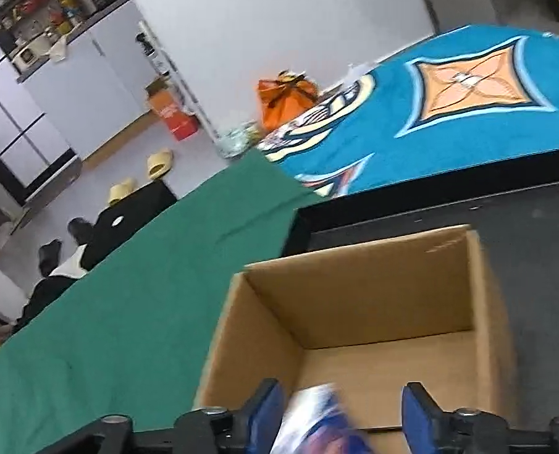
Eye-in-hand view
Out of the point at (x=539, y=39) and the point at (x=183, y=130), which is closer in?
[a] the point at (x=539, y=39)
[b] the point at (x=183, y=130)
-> a
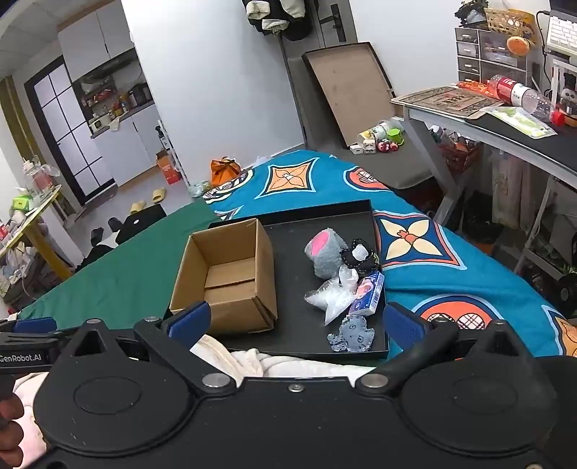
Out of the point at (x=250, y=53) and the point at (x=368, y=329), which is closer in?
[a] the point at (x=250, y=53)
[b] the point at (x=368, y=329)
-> b
